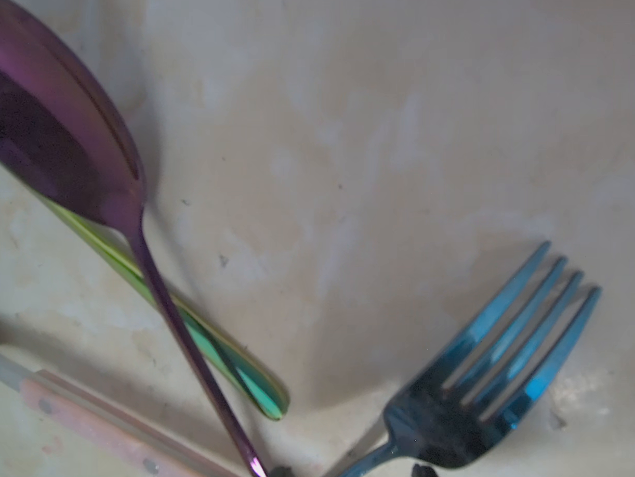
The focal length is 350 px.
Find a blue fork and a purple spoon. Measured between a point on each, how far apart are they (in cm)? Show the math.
Blue fork: pixel (448, 422), depth ≈ 8.9 cm
Purple spoon: pixel (18, 90), depth ≈ 7.8 cm
Difference in the image plane ≈ 12.3 cm
Depth difference = 8.9 − 7.8 = 1.1 cm
Distance = √(difference in the image plane² + depth difference²) = √(12.3² + 1.1²) = 12.3 cm
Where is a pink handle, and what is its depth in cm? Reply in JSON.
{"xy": [157, 454], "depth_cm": 12.1}
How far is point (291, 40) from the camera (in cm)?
8.1
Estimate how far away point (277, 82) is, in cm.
8.4
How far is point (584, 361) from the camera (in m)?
0.081
